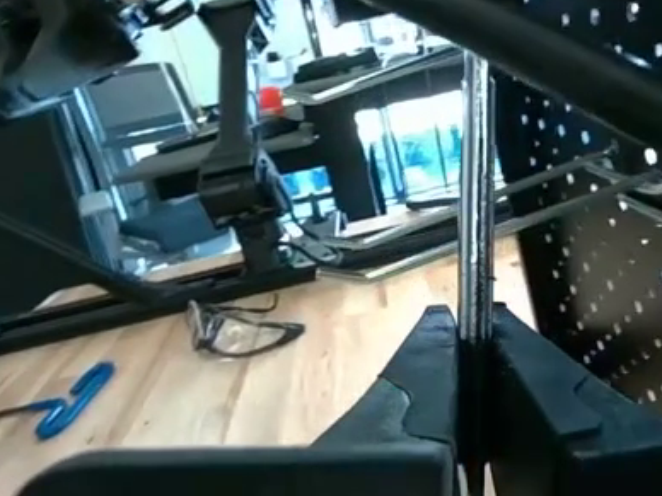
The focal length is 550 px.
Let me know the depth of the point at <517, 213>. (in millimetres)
335 mm
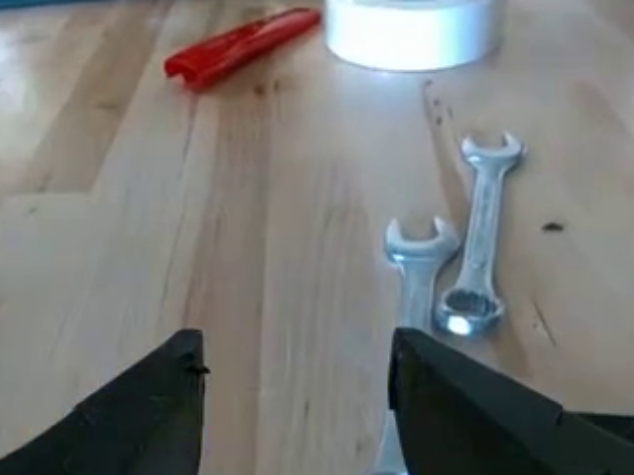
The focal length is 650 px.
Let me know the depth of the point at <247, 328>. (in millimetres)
229 mm
